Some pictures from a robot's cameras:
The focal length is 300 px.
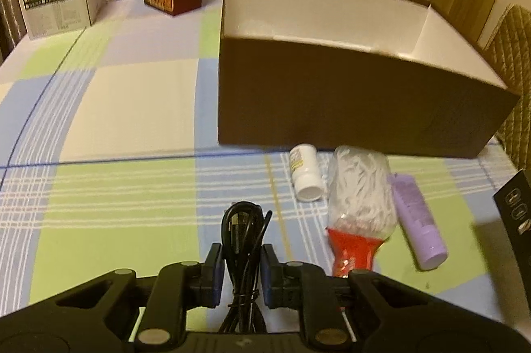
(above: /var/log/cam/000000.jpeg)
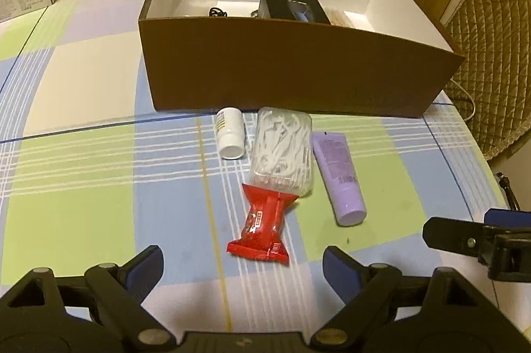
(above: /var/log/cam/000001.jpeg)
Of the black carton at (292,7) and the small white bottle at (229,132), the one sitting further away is the black carton.
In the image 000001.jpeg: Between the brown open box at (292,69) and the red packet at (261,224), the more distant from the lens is the brown open box.
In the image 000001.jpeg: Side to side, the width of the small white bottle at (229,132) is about 2.7 cm.
